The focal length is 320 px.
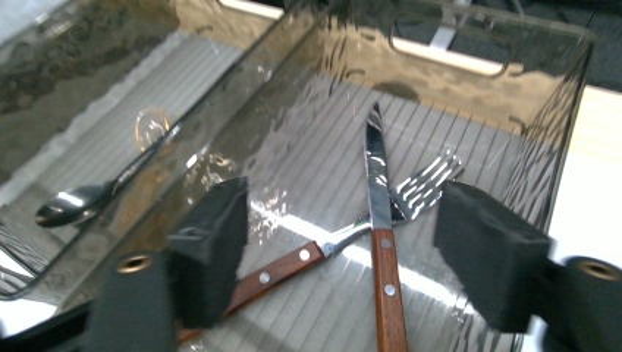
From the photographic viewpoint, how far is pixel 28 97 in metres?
0.24

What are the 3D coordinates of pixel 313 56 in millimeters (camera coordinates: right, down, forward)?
(2, -89, 237)

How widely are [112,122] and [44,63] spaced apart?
0.202 feet

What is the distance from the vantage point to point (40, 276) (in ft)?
0.44

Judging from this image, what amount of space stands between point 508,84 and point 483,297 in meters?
0.19

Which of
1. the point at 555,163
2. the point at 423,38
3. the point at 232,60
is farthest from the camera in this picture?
the point at 232,60

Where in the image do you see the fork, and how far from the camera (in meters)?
(345, 235), 0.206 meters

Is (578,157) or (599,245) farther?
(578,157)

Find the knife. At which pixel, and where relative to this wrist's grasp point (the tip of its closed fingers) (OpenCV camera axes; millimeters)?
[382,242], offset (34, 34, 80)

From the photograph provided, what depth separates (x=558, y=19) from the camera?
120.9 centimetres

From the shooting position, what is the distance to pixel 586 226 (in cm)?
19.6

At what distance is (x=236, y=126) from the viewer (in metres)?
0.18

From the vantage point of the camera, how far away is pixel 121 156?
0.857ft

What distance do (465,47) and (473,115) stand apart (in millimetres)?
52

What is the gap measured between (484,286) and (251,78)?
172mm

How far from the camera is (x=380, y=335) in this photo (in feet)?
0.54

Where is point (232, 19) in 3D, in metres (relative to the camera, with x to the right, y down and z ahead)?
(-0.076, -0.151, 0.307)

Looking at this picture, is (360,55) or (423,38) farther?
(360,55)

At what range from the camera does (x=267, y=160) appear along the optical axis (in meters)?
0.23
